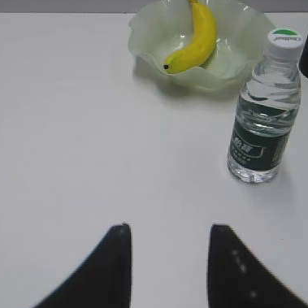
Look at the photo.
Which one is closer to the lens, point (42, 93) or the bottle at (265, 121), in this image?
A: point (42, 93) B: the bottle at (265, 121)

B

Estimate the distance that separates point (154, 81) and the bottle at (265, 121).
A: 0.234 m B: 0.453 m

A

At what distance from the camera does point (299, 281) appear?
A: 0.146 m B: 0.599 m C: 0.374 m D: 0.234 m

C

Point (196, 65) closer than point (230, 156)?
A: Yes B: No

B

Does point (131, 168) appear deeper in the image than point (154, 81)?
A: Yes B: No

B

Camera distance of point (113, 182)?
A: 0.453 m B: 0.953 m

A

How far apart are point (230, 156) and point (196, 65) in real space, point to point?
A: 0.111 m B: 0.072 m C: 0.172 m D: 0.267 m

C

